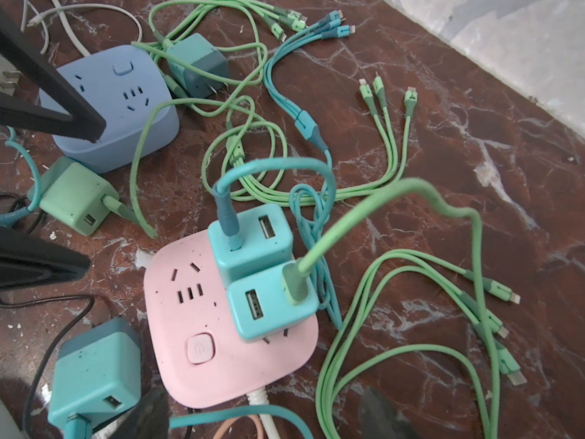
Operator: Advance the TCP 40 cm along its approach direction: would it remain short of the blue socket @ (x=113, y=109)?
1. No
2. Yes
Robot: 1
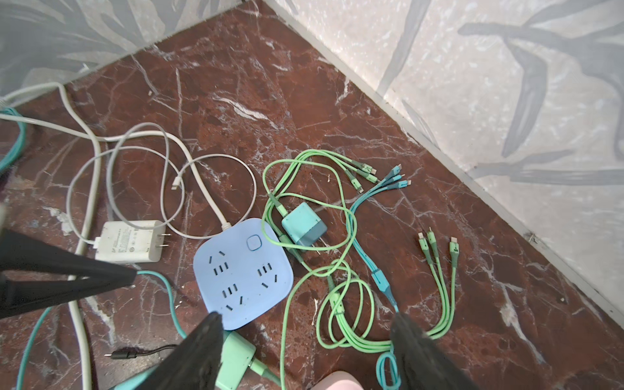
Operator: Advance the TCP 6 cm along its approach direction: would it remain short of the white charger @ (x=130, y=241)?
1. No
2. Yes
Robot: 2
